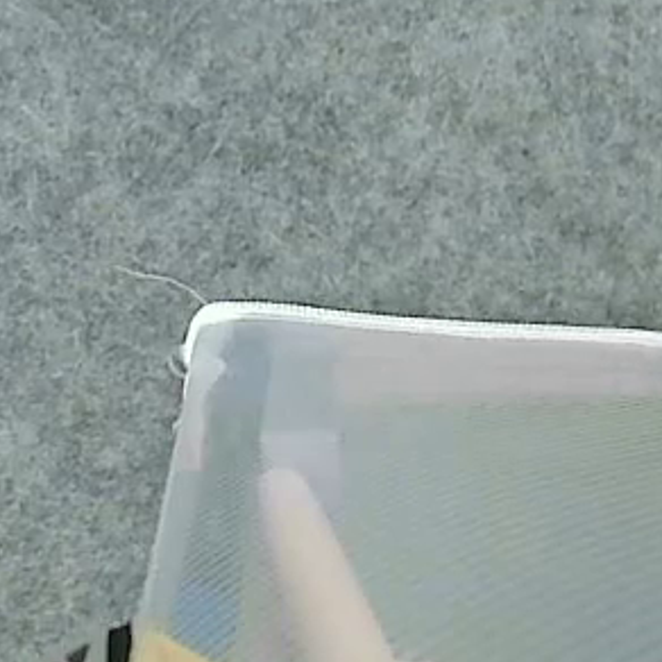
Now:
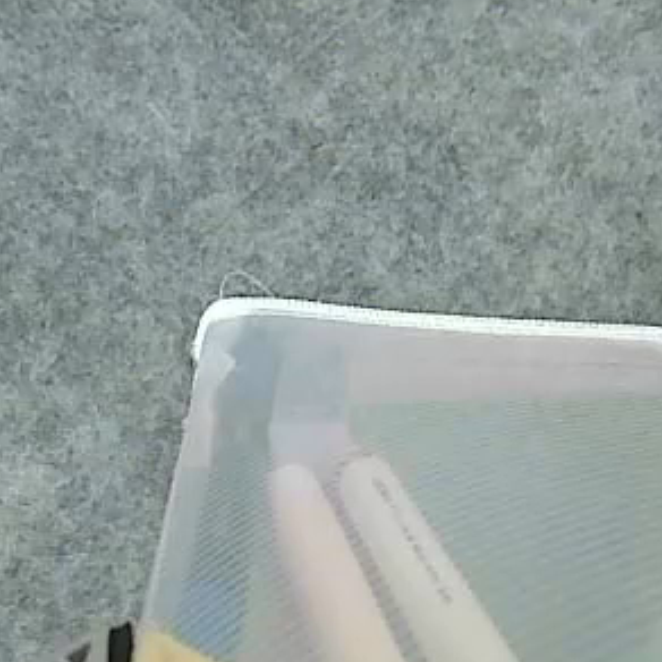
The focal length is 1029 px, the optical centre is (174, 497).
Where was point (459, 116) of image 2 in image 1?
[331, 79]
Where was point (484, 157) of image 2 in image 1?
[361, 116]
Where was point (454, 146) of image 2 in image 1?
[330, 108]
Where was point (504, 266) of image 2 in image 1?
[397, 219]
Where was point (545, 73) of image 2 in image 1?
[411, 24]
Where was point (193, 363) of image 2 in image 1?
[101, 355]
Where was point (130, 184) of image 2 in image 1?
[14, 188]
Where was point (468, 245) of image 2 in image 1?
[357, 204]
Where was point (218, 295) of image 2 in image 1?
[117, 285]
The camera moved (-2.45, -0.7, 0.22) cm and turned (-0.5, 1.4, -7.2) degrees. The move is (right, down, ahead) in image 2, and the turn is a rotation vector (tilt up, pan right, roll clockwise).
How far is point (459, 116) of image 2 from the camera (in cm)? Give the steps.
In image 1: (331, 79)
Lens distortion: small
Without the rotation = (331, 79) rotated by (0.5, -1.4, 7.2) degrees = (358, 92)
Shift in x = 358 - 459 = -101 px
Pixels from centre = 358 - 174 = 184 px
Depth = (focal length * move right - pixels from centre * move ahead) / shift = (1029 * (-2.45) - 184 * 0.22) / (-101) = (-2521.05 - 40.48) / (-101) = -2561.53 / (-101) = 25.4 cm
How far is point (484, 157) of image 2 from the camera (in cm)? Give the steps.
In image 1: (361, 116)
Lens distortion: small
Without the rotation = (361, 116) rotated by (0.5, -1.4, 7.2) degrees = (382, 132)
Shift in x = 382 - 484 = -102 px
Pixels from centre = 382 - 174 = 208 px
Depth = (focal length * move right - pixels from centre * move ahead) / shift = (1029 * (-2.45) - 208 * 0.22) / (-102) = (-2521.05 - 45.76) / (-102) = -2566.81 / (-102) = 25.2 cm
